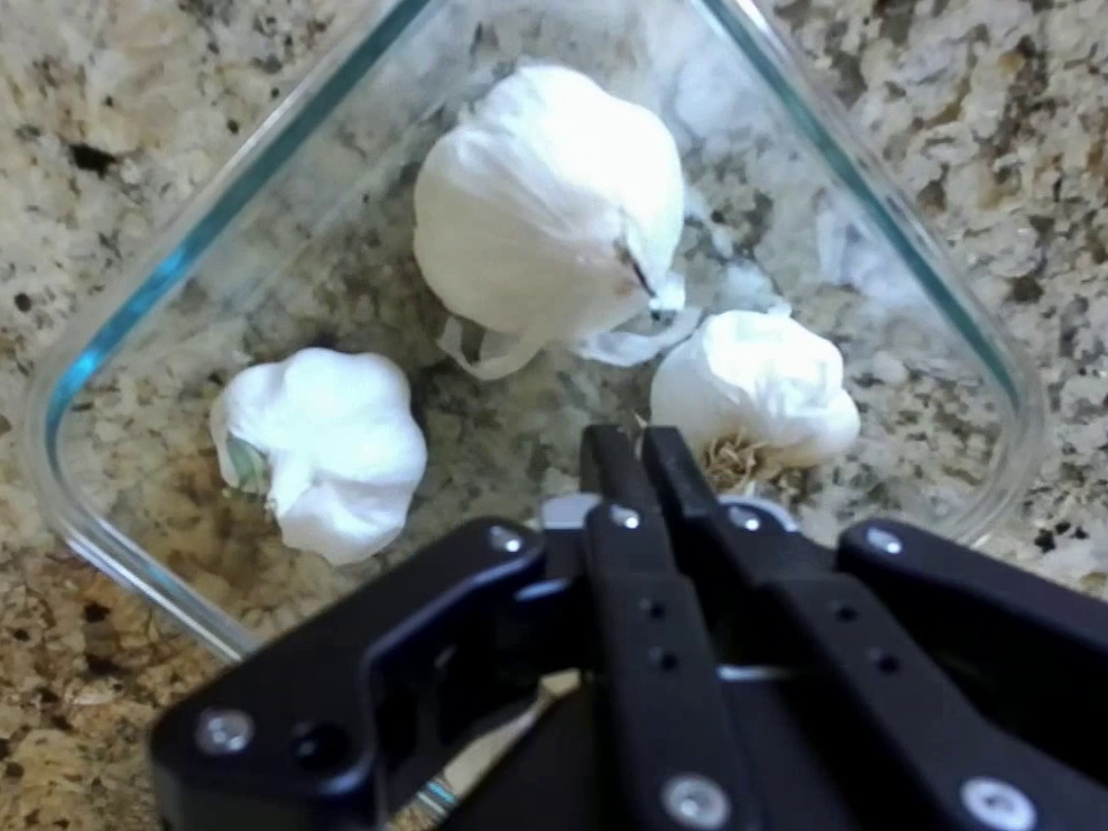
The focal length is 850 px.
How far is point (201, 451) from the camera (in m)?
0.232
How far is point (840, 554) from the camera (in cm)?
12.4
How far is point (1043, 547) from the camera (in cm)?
25.8
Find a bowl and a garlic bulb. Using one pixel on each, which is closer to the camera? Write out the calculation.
Bowl: pixel (274, 275), depth ≈ 21.7 cm
Garlic bulb: pixel (745, 384), depth ≈ 18.9 cm
Compare the depths: 18.9 < 21.7
Closer to the camera: garlic bulb
